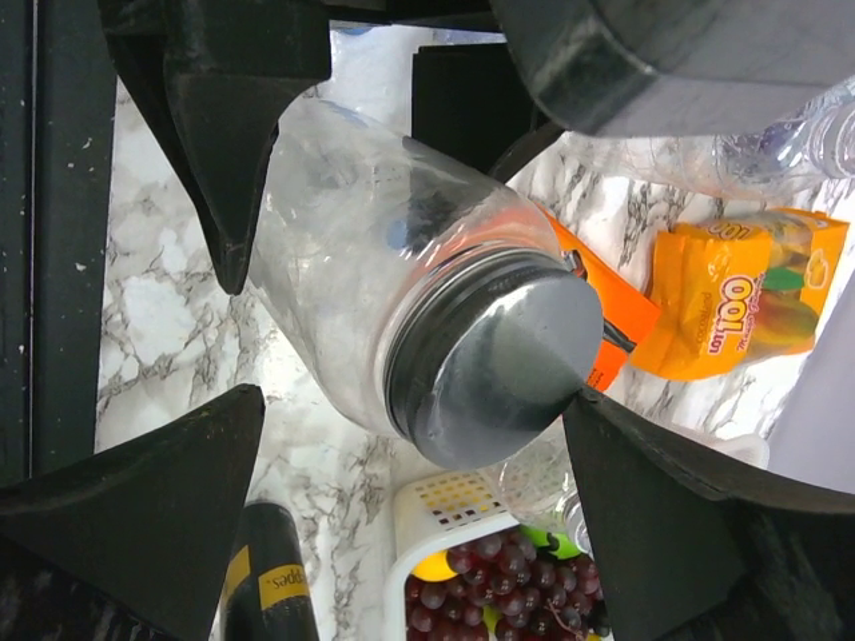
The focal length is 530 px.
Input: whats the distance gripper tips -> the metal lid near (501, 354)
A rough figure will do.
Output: 5 cm
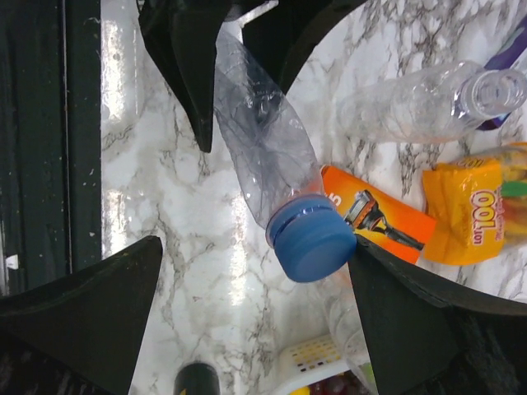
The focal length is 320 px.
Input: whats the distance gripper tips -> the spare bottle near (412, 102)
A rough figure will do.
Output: 19 cm
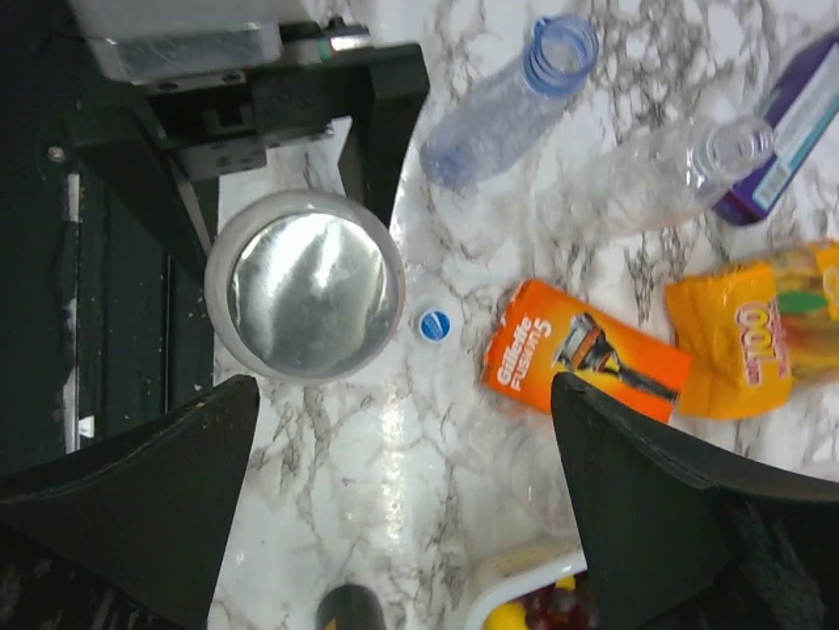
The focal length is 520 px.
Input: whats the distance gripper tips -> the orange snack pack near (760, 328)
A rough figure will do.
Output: 40 cm
